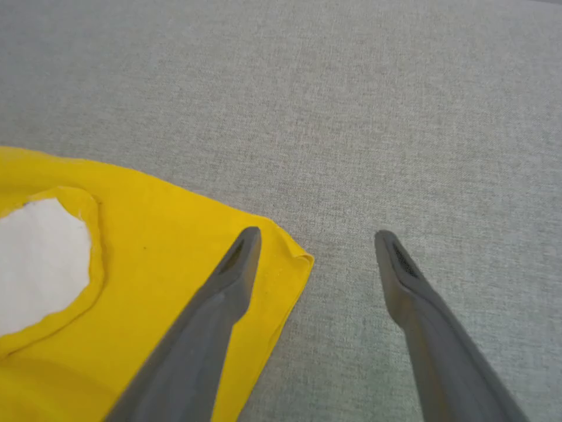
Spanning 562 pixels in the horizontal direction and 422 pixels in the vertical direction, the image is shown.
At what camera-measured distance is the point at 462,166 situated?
0.464 feet

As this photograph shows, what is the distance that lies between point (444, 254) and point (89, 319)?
0.167m

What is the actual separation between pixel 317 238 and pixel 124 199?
101 millimetres

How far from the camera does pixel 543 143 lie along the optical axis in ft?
0.457

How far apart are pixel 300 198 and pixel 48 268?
0.407 ft

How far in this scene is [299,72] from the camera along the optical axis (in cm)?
17.6

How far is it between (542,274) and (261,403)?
136 millimetres

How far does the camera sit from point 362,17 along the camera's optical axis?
193 mm

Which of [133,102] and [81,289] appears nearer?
[81,289]

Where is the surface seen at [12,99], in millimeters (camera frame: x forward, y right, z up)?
(191, -171, 71)

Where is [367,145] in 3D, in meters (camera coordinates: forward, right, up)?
(0.153, 0.047, 0.036)

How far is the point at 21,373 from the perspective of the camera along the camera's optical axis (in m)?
0.130

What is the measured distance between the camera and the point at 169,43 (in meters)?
0.197

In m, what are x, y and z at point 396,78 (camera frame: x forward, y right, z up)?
(0.167, 0.070, 0.080)

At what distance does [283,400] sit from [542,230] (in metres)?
0.141

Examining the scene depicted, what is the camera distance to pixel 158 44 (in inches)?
7.79

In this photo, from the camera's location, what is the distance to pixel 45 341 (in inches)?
5.35

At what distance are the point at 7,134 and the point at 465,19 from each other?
0.997 ft

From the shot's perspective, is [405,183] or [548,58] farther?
[548,58]

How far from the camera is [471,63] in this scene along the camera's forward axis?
16.7 cm
